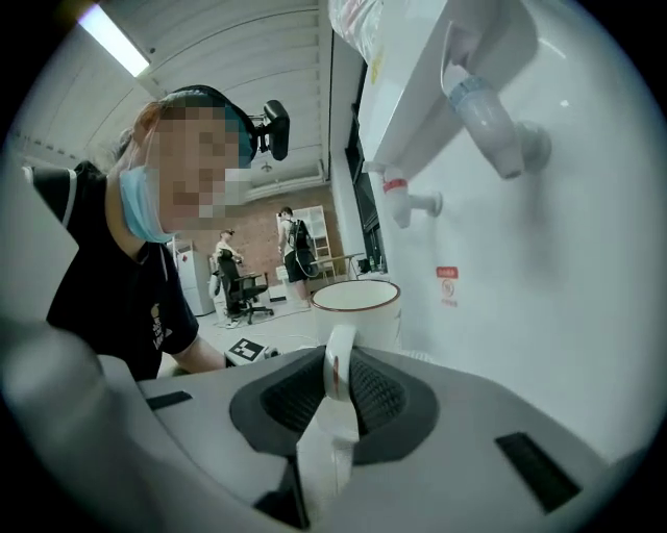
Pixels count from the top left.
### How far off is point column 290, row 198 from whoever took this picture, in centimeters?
373.6cm from the camera.

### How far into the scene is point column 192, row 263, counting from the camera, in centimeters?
The depth is 311.9cm.

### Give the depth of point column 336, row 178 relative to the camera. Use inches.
It's 108.5in away.

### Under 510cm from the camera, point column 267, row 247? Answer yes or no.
yes

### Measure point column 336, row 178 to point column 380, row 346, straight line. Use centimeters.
About 318.8cm.

